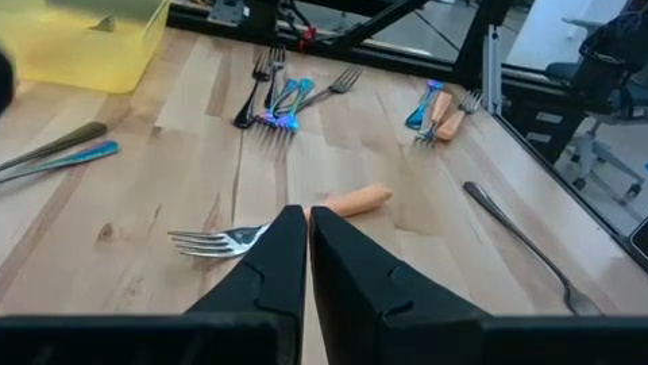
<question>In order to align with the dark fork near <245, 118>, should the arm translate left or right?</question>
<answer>left</answer>
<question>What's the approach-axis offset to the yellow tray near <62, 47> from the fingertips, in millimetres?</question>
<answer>~347 millimetres</answer>
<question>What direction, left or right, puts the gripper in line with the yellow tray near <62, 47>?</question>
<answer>left</answer>
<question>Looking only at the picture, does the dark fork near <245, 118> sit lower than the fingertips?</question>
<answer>no</answer>
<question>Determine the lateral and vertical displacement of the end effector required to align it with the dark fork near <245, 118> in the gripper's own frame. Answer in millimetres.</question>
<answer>37 millimetres left / 77 millimetres down</answer>
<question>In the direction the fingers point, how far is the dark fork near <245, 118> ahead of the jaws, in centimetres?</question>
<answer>~36.1 centimetres</answer>
